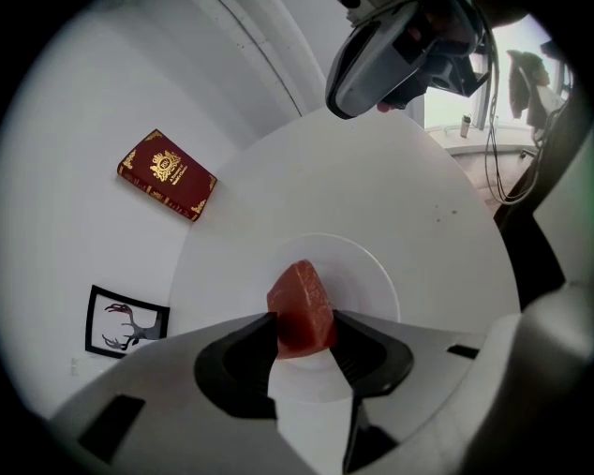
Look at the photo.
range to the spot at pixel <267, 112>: 0.599 metres
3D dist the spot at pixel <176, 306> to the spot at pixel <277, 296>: 0.321 metres
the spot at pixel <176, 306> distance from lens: 0.250 metres
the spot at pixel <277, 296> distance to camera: 0.109 metres
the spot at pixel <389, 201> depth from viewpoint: 0.130 metres
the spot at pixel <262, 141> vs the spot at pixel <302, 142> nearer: the spot at pixel <302, 142>
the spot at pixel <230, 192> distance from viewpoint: 0.335 metres
